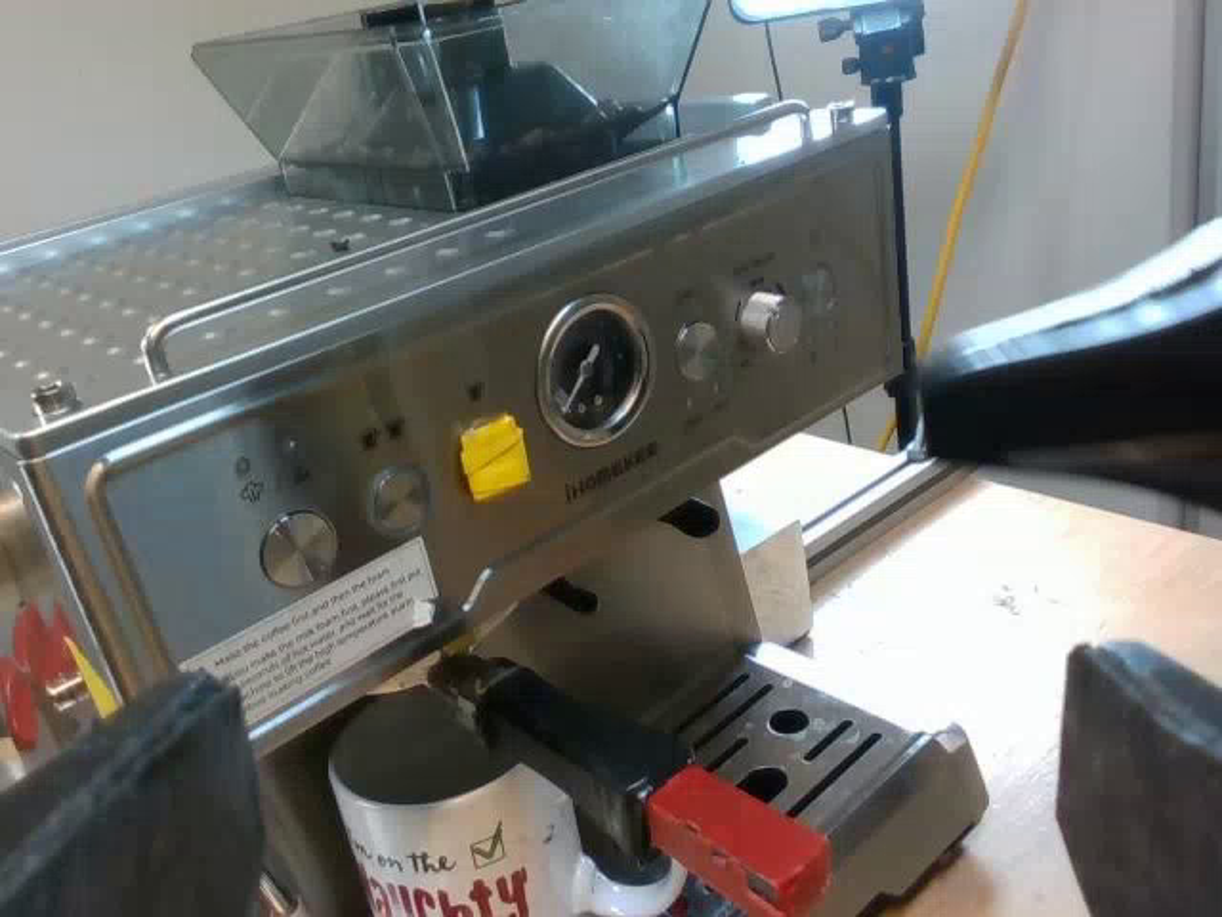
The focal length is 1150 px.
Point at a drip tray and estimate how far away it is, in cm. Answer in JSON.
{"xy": [892, 793], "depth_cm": 49.0}
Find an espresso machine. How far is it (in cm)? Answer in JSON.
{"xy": [409, 392], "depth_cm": 30.0}
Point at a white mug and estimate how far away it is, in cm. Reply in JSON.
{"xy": [455, 831], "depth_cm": 38.6}
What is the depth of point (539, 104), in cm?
40.2
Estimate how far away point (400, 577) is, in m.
0.309
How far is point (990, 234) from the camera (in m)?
1.499
